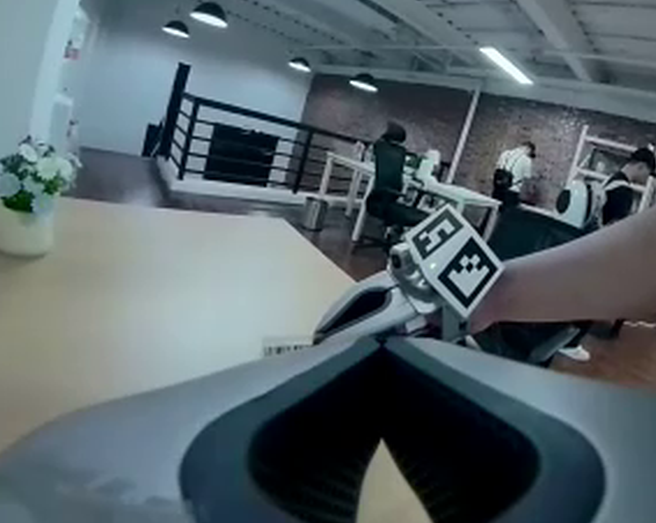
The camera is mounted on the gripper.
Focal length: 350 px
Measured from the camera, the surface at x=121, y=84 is 439.2 centimeters away.
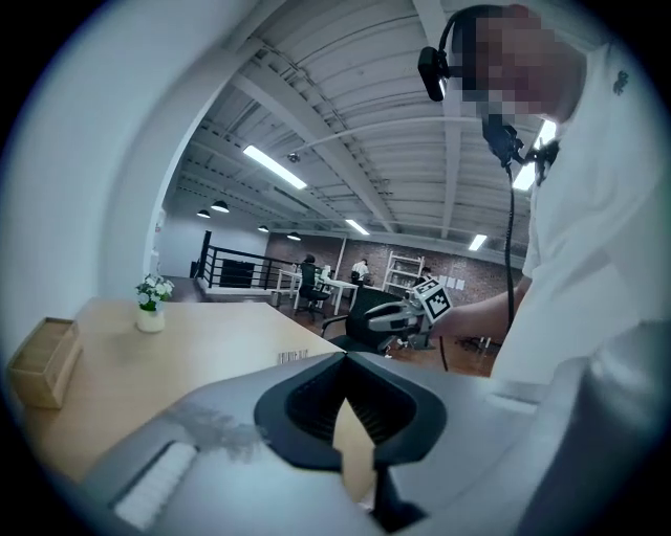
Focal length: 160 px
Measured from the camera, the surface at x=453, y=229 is 341.3 centimeters away.
